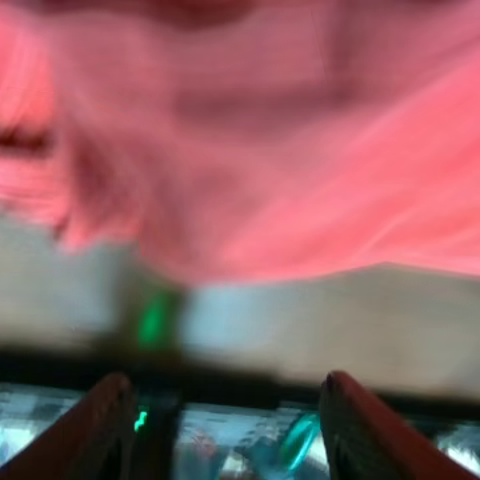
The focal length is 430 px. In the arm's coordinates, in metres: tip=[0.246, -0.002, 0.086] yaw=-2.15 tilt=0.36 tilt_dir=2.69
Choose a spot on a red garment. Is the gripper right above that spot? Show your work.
Red garment: at (287, 139)
Where the gripper would land: (214, 136)
Error right in the image: about 0.028 m
Error up in the image: about -0.002 m
Image right, in the arm's axes = (cos(yaw), sin(yaw)) = (cos(-2.15), sin(-2.15)) = (-0.547, -0.837)
Image up, in the arm's axes = (-sin(yaw), cos(yaw)) = (0.837, -0.547)
Move = error right * image right + error up * image up = 0.028 * (-0.547, -0.837) + (-0.002) * (0.837, -0.547) = (-0.017, -0.022) m
New position = tip + move = (0.246, -0.002) + (-0.017, -0.022) = (0.229, -0.024) m
Length of the move = sqrt((-0.017)^2 + (-0.022)^2) = 0.028 m
Lined up (within 0.02 m)? 0.028 >= 0.02, so no
